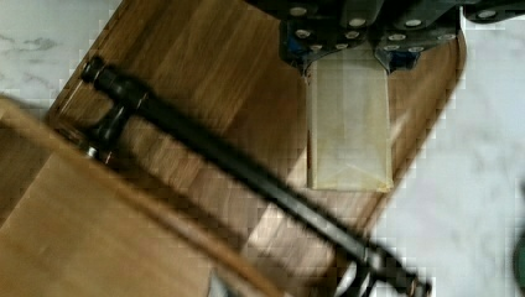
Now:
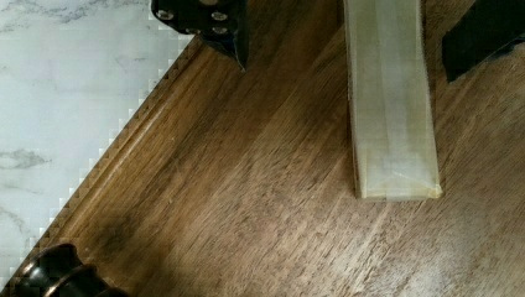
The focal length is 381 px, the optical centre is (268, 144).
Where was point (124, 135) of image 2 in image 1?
[111, 21]
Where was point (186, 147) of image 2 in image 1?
[150, 26]
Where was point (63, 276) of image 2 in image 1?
[102, 67]
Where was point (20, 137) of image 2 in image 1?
[38, 31]
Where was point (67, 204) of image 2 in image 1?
[80, 64]
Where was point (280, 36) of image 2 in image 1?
out of view
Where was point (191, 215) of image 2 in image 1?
[157, 63]
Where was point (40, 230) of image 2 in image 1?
[60, 85]
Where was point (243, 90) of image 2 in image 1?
out of view
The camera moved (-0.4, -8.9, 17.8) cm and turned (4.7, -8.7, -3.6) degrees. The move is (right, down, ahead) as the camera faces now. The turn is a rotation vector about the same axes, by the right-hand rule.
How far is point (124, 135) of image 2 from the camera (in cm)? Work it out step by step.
In image 1: (111, 21)
Lens distortion: small
Corrected for the turn = (111, 21) rotated by (-4.7, 8.7, 3.6) degrees = (184, 52)
Disparity in y = 52 - 135 = -83 px
Pixels from centre = 52 - 144 = -92 px
Depth = (focal length · move down - pixels from centre · move ahead) / disparity = (381 · (-8.9) - (-92) · 17.8) / (-83) = (-3390.9 - (-1637.6)) / (-83) = -1753.3 / (-83) = 21.1 cm
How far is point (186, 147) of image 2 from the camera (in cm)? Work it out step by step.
In image 1: (150, 26)
Lens distortion: small
Corrected for the turn = (150, 26) rotated by (-4.7, 8.7, 3.6) degrees = (219, 58)
Disparity in y = 58 - 147 = -89 px
Pixels from centre = 58 - 144 = -86 px
Depth = (focal length · move down - pixels from centre · move ahead) / disparity = (381 · (-8.9) - (-86) · 17.8) / (-89) = (-3390.9 - (-1530.8)) / (-89) = -1860.1 / (-89) = 20.9 cm
